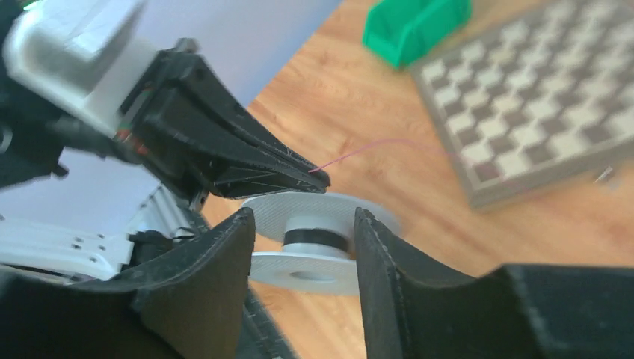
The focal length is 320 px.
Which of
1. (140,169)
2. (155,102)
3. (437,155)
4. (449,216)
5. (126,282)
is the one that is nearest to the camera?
(126,282)

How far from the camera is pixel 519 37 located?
1.571 feet

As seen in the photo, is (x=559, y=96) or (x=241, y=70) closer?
(x=559, y=96)

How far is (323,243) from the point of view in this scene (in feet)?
1.034

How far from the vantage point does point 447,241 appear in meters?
0.416

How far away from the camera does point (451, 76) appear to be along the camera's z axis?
0.504 m

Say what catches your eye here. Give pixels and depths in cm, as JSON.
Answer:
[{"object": "green bin", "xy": [415, 26], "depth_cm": 52.3}, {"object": "spool", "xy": [299, 273], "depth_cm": 32.7}]

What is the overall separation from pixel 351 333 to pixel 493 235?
218mm

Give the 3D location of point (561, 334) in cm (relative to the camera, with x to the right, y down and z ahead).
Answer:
(2.3, 1.4, 2.9)

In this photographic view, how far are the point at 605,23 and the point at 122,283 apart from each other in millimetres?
604

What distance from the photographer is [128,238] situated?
0.480m

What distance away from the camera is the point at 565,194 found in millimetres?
377

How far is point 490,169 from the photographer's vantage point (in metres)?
0.408

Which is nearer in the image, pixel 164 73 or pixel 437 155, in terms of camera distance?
pixel 164 73

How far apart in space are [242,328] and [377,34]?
0.585 meters

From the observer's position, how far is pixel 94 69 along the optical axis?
151 mm

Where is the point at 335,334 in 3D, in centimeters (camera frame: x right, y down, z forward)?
(2.9, 21.1, 42.9)

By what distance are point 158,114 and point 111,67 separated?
0.035 metres
